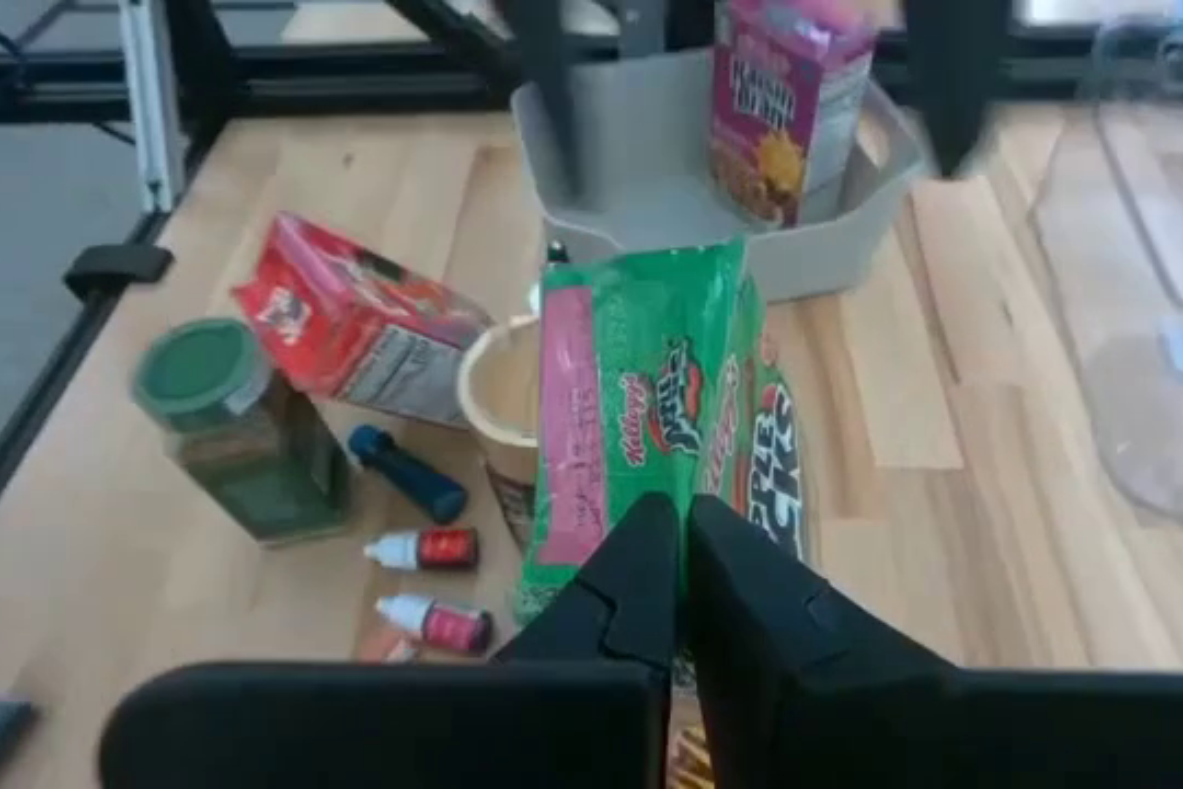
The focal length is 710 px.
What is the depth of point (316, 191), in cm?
47.9
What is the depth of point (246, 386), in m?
0.25
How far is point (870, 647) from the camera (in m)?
0.06
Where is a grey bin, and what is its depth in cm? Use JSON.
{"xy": [653, 207], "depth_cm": 45.4}
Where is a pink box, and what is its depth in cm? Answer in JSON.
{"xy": [794, 44], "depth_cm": 34.1}
